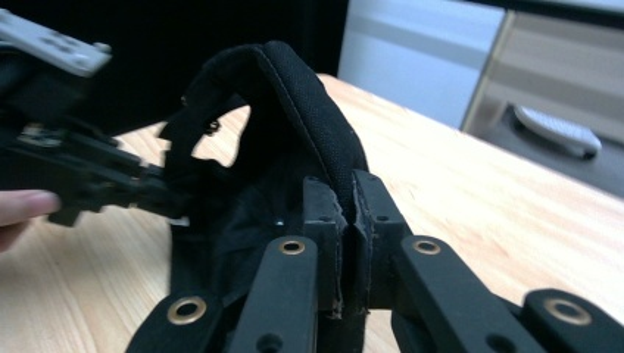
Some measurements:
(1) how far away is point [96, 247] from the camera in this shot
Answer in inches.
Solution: The estimated depth of point [96, 247] from the camera is 10.6 inches.
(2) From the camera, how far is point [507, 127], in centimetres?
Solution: The camera is separated from point [507, 127] by 167.7 centimetres.
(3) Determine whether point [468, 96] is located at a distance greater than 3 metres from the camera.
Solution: nope
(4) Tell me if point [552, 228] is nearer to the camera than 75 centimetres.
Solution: yep
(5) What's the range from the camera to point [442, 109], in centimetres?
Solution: From where the picture was taken, point [442, 109] is about 136.7 centimetres away.
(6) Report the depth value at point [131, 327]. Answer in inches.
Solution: The range from the camera to point [131, 327] is 8.6 inches.
